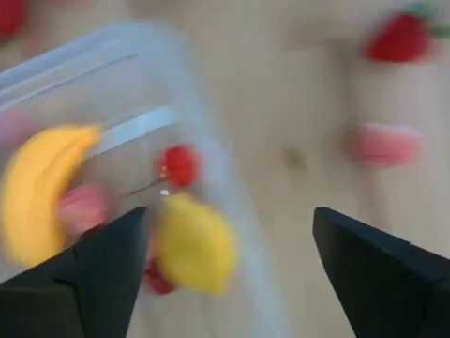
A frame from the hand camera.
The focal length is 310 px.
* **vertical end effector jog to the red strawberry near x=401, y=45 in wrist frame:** Up 6.2 centimeters
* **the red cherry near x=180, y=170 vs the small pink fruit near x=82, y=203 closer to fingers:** The red cherry
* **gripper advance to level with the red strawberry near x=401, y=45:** 9.2 centimeters
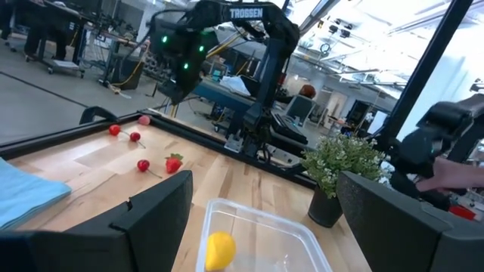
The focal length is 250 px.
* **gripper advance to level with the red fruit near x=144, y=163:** 35.2 centimeters
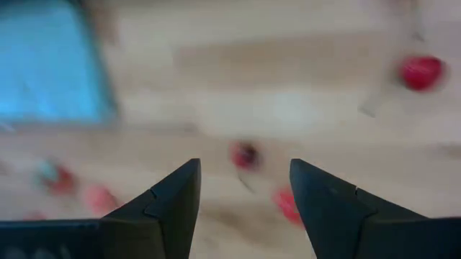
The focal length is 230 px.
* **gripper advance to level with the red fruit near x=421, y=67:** 6.1 centimeters
